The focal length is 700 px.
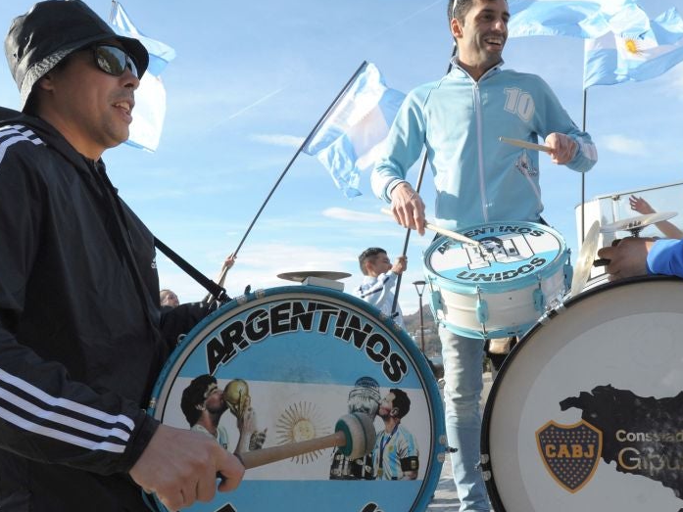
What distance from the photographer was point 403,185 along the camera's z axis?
10.0 feet

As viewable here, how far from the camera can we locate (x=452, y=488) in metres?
6.86

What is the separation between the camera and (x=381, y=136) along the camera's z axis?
37.3ft

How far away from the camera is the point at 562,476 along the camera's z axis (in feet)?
5.88

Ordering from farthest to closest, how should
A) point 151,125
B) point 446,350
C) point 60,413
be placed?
point 151,125 → point 446,350 → point 60,413

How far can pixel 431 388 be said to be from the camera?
186 centimetres

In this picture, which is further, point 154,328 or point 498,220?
point 498,220

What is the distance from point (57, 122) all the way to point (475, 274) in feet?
4.83

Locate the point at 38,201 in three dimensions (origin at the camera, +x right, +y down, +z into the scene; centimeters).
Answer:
(-64, -11, 157)

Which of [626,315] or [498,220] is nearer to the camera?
[626,315]

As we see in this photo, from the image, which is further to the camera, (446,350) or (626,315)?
(446,350)

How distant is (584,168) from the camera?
3.19 m

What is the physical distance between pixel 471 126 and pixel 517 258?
797 millimetres

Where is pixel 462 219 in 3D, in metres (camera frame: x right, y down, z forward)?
(0.55, -0.16, 3.14)

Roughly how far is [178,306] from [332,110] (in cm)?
865

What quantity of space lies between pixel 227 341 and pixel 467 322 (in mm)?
1142

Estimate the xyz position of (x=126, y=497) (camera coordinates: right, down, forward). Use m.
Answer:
(-0.48, 0.55, 1.62)

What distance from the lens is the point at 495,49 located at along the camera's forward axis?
10.7ft

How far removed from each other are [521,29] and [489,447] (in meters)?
6.08

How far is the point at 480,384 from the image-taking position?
297 centimetres

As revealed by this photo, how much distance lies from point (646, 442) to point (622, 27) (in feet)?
21.6

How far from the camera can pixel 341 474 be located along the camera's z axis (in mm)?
1820

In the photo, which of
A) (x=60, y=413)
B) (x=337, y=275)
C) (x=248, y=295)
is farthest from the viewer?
(x=337, y=275)
